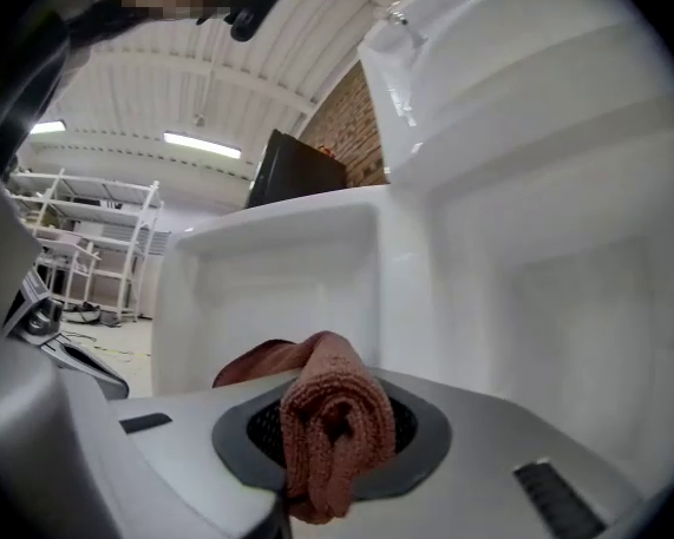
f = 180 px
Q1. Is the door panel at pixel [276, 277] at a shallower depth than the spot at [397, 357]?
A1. No

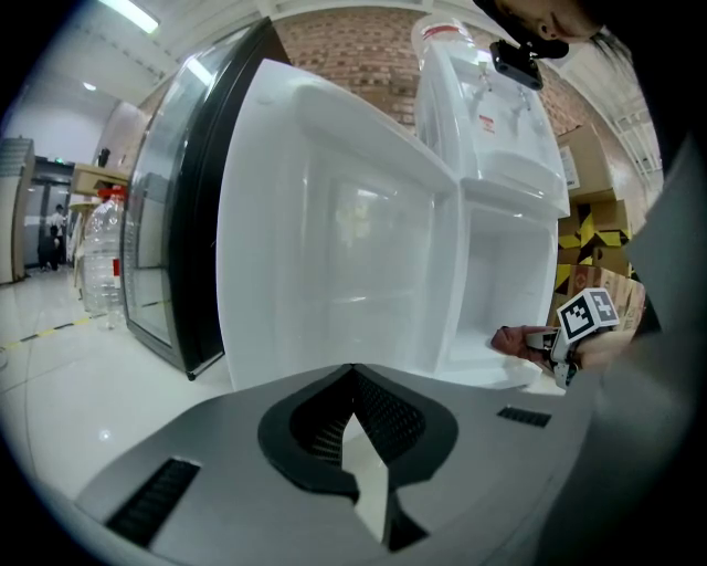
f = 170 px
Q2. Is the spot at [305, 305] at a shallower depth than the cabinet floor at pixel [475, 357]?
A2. Yes

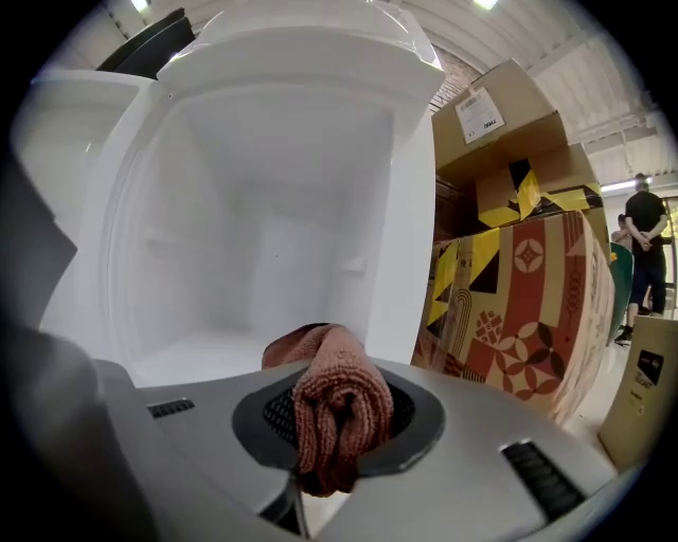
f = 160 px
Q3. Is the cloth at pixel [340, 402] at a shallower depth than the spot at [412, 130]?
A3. Yes

